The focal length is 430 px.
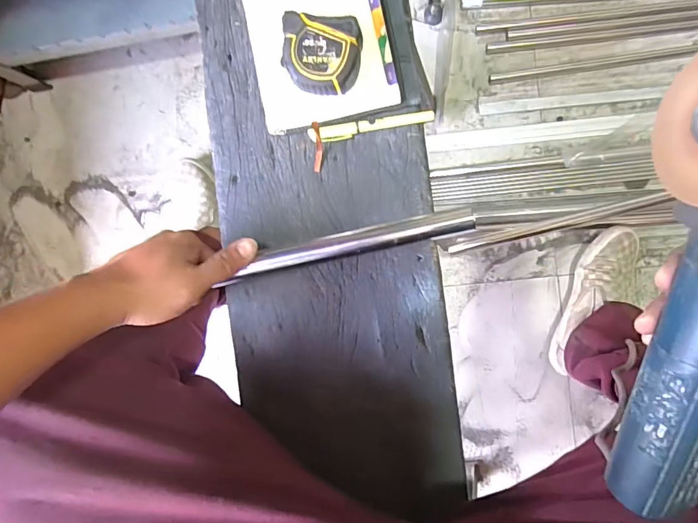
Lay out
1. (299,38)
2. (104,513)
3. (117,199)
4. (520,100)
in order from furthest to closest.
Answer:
(117,199), (520,100), (299,38), (104,513)

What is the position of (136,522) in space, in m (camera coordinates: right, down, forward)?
(-0.165, 0.205, 0.359)

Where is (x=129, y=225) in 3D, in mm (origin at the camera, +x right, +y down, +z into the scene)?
(-455, -75, 963)

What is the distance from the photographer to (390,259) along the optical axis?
0.490m

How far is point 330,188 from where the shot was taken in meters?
0.501

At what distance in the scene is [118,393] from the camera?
0.454 m

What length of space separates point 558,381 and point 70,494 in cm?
78.6

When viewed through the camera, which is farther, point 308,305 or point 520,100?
point 520,100

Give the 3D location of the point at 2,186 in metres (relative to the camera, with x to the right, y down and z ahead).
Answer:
(-0.726, -0.158, 0.996)

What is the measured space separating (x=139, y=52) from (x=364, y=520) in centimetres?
96.3

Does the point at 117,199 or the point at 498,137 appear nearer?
the point at 498,137

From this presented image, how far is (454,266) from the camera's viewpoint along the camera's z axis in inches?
34.25

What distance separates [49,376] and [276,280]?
222 millimetres

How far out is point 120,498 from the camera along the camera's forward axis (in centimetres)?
36.7

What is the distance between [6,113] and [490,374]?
1.143 m

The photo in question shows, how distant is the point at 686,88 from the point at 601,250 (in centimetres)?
60.6

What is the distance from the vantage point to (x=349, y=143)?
0.497m

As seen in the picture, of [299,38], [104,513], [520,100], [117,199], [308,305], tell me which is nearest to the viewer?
[104,513]

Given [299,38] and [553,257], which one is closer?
[299,38]

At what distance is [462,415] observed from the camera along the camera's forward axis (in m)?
0.858

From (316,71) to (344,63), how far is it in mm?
29

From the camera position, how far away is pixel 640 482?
0.272 m

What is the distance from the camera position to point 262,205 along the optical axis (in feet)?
1.683
